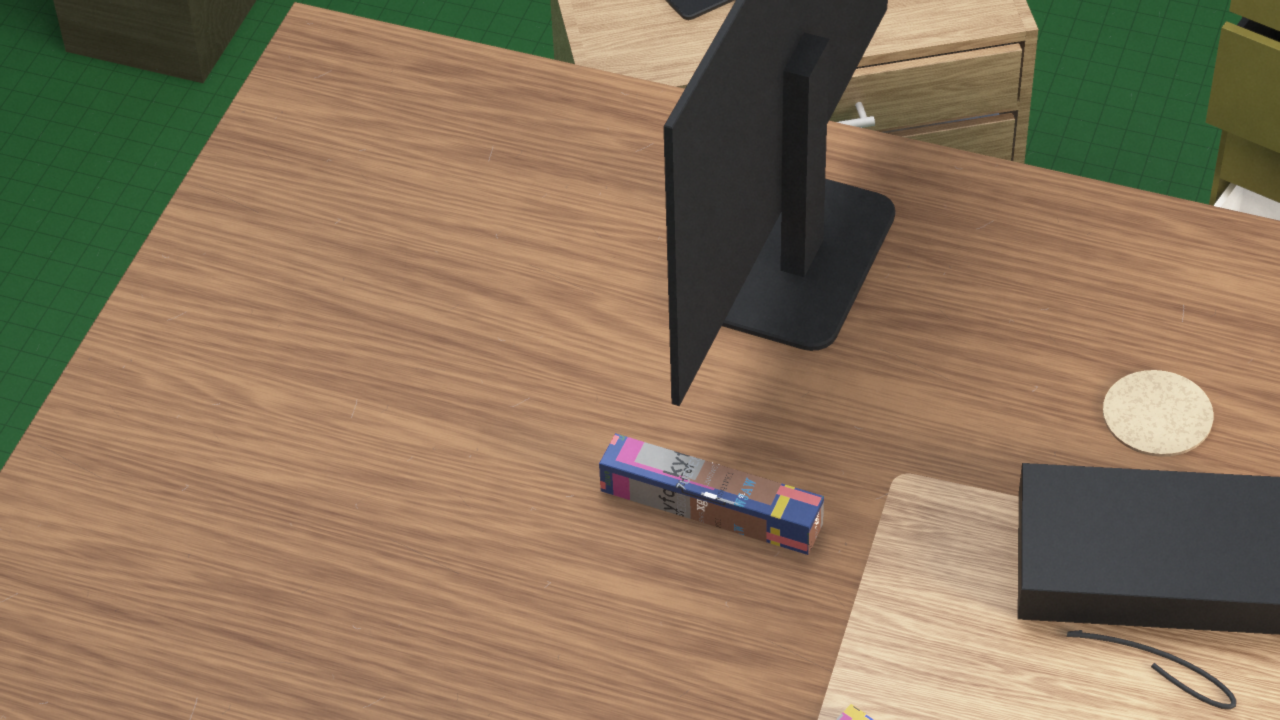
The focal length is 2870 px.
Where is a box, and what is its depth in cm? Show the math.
Location: (711, 493)
Edge pixels: (601, 459), (820, 527)
Span in the image = √((820 - 601)² + (527 - 459)²) = 229 px
Physical span ≈ 21.2 cm
Depth = focal length · physical span / span in the image = 2870 · 21.2 / 229 = 265.7 cm
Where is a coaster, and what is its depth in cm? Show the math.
Location: (1158, 413)
Edge pixels: (1103, 413), (1212, 413)
Span in the image = 1212 - 1103 = 109 px
Physical span ≈ 10.2 cm
Depth = focal length · physical span / span in the image = 2870 · 10.2 / 109 = 268.6 cm
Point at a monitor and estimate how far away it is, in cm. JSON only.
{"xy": [767, 183], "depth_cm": 269.9}
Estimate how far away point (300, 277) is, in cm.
286.2
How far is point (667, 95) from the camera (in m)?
3.019
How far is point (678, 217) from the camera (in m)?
2.446
